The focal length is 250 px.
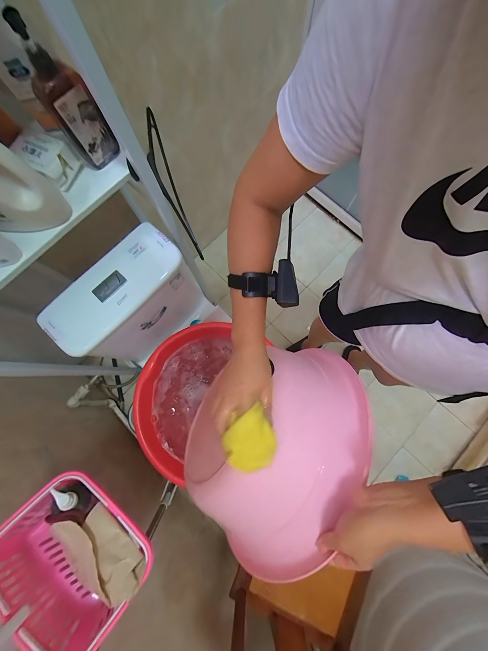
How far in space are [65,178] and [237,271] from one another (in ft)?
1.303

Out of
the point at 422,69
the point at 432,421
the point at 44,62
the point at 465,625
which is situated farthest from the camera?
the point at 432,421

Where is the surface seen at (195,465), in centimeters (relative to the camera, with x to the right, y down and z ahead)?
(-9.3, 27.1, 47.5)

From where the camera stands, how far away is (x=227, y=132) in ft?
3.631

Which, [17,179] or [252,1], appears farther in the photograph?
[252,1]

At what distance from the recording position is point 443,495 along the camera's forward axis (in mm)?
248

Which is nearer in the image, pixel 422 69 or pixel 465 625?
pixel 422 69

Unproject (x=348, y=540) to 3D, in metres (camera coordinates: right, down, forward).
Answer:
(0.135, 0.277, 0.316)

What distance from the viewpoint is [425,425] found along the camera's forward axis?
1.268m

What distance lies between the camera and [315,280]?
1.465 m

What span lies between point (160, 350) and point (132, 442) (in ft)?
2.223

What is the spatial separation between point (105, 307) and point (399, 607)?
1.230m

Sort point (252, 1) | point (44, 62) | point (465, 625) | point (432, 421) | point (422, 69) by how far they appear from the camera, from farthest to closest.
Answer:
point (432, 421), point (252, 1), point (465, 625), point (44, 62), point (422, 69)

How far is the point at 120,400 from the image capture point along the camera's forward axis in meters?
1.326

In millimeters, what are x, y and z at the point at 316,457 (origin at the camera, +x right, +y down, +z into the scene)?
(117, 213, 396)

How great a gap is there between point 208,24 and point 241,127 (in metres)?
0.452

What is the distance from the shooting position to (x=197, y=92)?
836 millimetres

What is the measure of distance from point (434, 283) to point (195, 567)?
121.6cm

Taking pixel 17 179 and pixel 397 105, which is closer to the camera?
pixel 397 105

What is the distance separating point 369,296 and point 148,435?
2.342ft

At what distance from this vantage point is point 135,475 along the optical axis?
1063mm

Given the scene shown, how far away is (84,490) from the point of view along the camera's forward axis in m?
0.545

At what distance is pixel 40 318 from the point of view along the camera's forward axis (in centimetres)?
62.2
